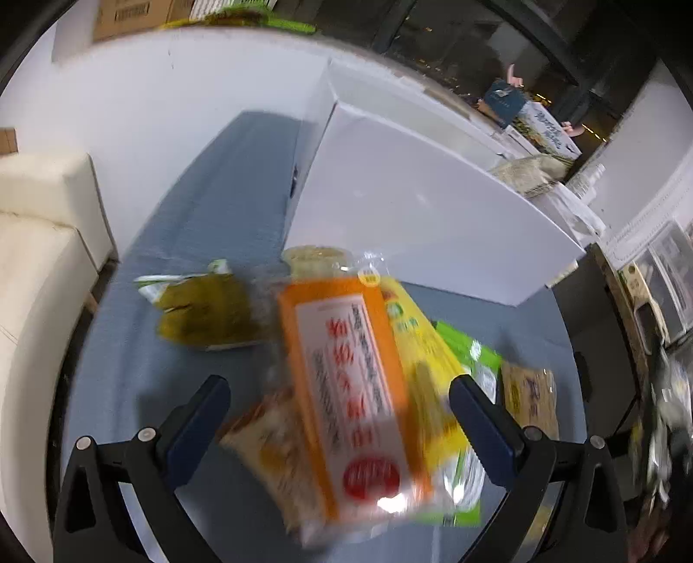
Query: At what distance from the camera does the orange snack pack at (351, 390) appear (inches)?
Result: 4.5 in
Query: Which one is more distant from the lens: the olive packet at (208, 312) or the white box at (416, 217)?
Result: The white box
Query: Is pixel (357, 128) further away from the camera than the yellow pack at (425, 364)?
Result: Nope
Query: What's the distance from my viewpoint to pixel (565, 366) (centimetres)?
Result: 27.6 cm
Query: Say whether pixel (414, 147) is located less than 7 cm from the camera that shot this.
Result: Nope
